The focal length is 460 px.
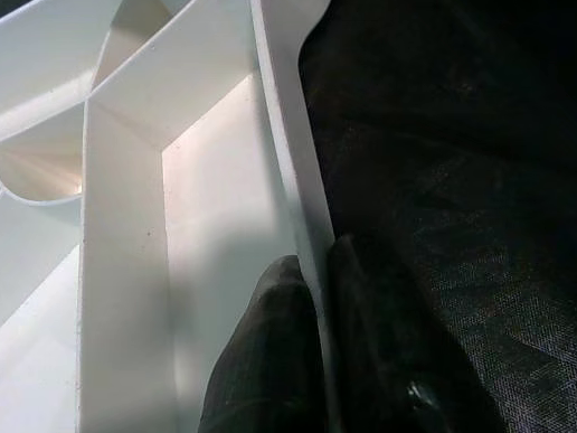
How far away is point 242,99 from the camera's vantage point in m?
0.141

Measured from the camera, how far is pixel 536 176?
10.3 centimetres

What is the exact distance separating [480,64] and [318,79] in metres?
0.048

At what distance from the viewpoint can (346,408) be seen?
73 millimetres

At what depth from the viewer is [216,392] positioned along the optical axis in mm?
64

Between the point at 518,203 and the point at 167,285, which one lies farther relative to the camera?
the point at 167,285

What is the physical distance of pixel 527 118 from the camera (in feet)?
0.362

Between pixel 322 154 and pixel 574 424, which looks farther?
pixel 322 154

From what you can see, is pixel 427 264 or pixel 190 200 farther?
pixel 190 200

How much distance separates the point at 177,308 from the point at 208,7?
0.300 ft

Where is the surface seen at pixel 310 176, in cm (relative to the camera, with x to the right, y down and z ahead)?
(0.5, -0.9, 9.9)

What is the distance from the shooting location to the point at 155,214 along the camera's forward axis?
154 mm

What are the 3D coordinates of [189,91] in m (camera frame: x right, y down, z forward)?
(-0.033, -0.041, 0.147)

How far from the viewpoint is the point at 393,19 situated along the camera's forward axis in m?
0.135

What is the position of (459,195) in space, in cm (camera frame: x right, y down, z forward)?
(4.0, -0.5, 10.8)

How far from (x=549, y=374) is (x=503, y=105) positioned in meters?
0.063

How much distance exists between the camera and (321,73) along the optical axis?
0.143 metres

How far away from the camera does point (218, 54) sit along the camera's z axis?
0.134 metres

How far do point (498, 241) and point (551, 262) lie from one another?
0.011m

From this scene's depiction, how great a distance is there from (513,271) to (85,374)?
100 millimetres

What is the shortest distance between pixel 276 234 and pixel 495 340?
6.0 cm
